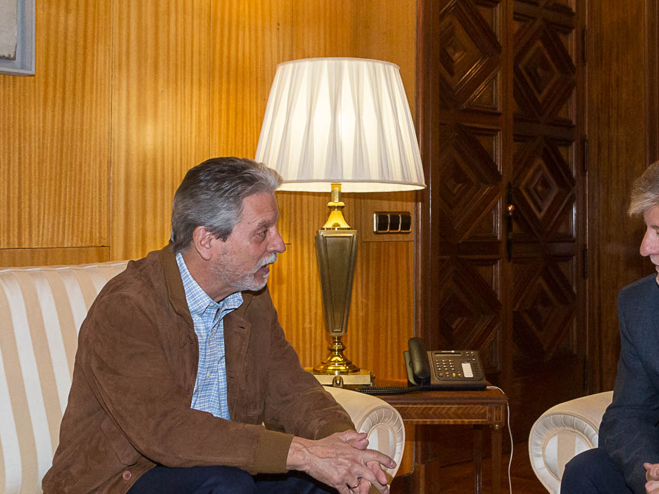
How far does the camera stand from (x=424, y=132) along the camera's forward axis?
4.29 metres

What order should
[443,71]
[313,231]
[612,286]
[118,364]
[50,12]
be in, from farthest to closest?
[612,286] > [443,71] > [313,231] > [50,12] > [118,364]

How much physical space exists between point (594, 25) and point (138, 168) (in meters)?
3.51

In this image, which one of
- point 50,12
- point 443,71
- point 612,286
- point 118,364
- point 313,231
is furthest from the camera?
point 612,286

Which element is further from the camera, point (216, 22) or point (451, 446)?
point (451, 446)

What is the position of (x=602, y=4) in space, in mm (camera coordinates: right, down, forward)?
(1417, -1266, 6058)

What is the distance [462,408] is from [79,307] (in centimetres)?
116

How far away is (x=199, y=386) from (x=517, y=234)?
313cm

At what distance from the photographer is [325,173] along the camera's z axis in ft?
10.6

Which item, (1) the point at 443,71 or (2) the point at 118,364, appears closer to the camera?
(2) the point at 118,364

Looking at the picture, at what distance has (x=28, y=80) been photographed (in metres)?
3.01

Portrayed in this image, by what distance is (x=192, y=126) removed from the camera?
3.49 m

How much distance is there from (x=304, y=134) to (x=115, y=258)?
2.09ft

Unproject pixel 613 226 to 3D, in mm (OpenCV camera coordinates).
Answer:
(1460, -105, 6029)

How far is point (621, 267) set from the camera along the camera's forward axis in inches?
235

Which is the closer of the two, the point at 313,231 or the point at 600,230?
the point at 313,231

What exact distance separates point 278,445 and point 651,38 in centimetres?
420

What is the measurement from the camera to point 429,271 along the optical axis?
445 centimetres

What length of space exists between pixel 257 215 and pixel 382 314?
69.3 inches

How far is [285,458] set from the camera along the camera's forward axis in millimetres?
2342

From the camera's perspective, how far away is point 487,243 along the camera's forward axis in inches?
206

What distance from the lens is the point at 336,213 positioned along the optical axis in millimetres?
3492

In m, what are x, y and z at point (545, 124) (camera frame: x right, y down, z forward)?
(1.06, -0.61, 5.77)
